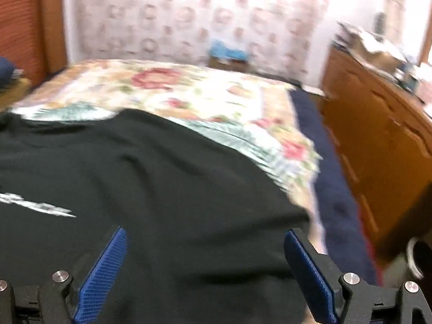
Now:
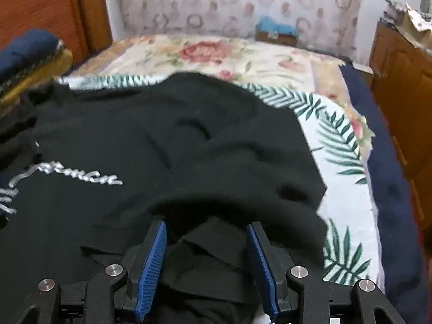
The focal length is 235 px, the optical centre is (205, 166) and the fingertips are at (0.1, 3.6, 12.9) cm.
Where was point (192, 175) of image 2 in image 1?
[137, 210]
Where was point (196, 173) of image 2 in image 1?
[141, 208]
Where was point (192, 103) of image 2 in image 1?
[137, 142]
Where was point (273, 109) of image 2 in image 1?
[212, 144]
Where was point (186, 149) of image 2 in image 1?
[132, 186]
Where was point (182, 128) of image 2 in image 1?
[128, 165]
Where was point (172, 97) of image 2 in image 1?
[118, 135]
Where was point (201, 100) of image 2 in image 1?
[145, 138]
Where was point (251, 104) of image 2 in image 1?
[192, 142]
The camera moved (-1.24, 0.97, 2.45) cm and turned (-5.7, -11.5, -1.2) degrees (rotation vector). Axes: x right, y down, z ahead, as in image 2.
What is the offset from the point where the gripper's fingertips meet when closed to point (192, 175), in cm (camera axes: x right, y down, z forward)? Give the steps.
Same point in image 1: (137, 210)
Lens distortion: too large to triangulate
Estimated depth ≈ 15.6 cm
Right of the camera = (x - centre x) · depth / focal length = (192 - 205) · 15.6 / 235 = -0.9 cm
Down from the camera = (y - centre y) · depth / focal length = (175 - 166) · 15.6 / 235 = 0.6 cm
From the fingertips = (right, down, depth) - fingertips = (-0.9, 0.6, 15.6) - (0.1, 3.6, 12.9) = (-1.0, -3.0, 2.7) cm
Between the fingers? no
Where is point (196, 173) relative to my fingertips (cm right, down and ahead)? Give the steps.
Same point in image 1: (141, 208)
Lens distortion: too large to triangulate
Estimated depth ≈ 15.6 cm
Right of the camera = (x - centre x) · depth / focal length = (196 - 205) · 15.6 / 235 = -0.6 cm
Down from the camera = (y - centre y) · depth / focal length = (173 - 166) · 15.6 / 235 = 0.5 cm
From the fingertips = (right, down, depth) - fingertips = (-0.6, 0.5, 15.6) - (0.1, 3.6, 12.9) = (-0.7, -3.1, 2.7) cm
Between the fingers? no
